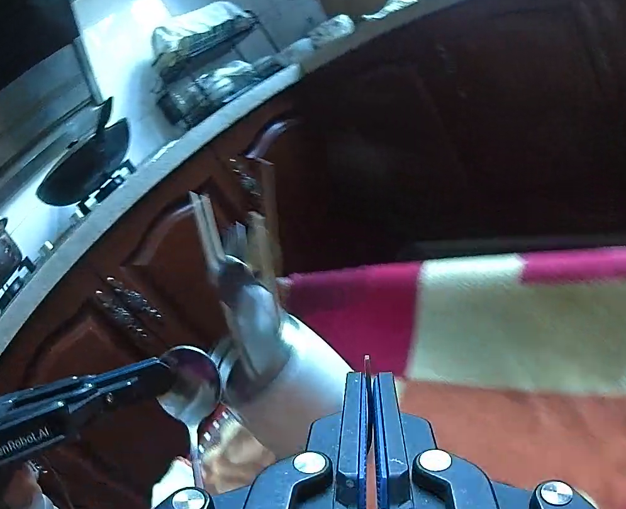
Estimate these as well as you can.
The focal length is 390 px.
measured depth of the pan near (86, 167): 85.2 centimetres.
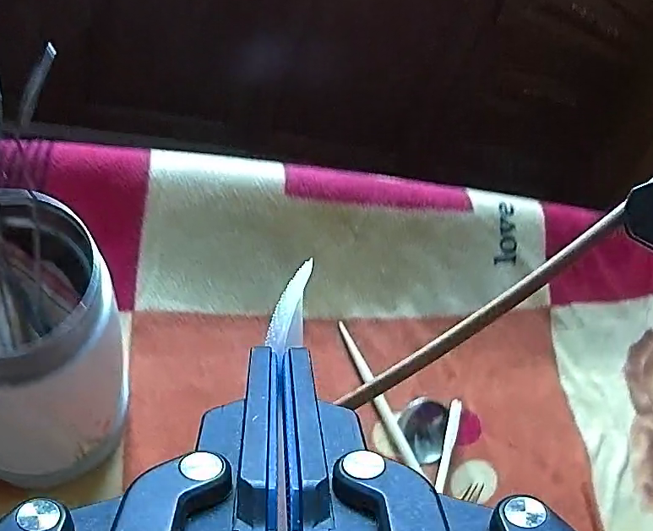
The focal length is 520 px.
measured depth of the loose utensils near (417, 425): 32.5 centimetres.
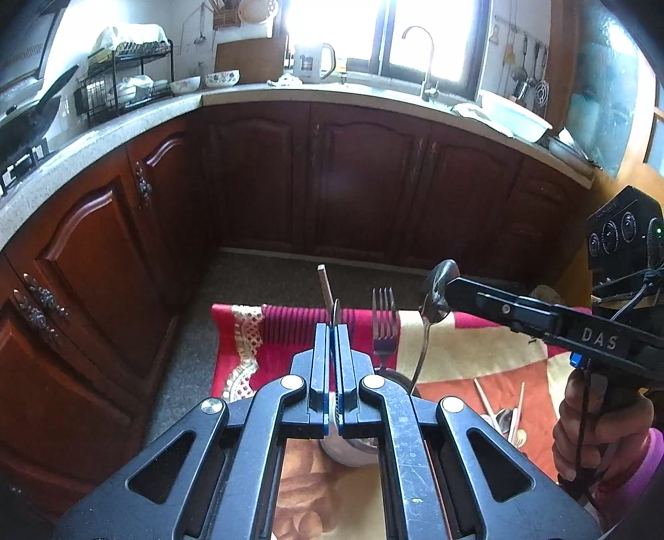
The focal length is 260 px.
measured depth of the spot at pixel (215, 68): 95.1 centimetres.
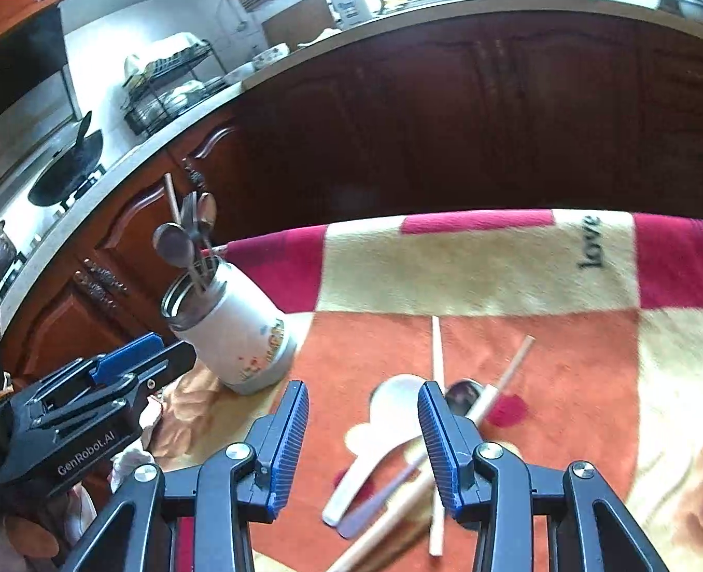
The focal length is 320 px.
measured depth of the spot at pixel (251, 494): 6.5 centimetres.
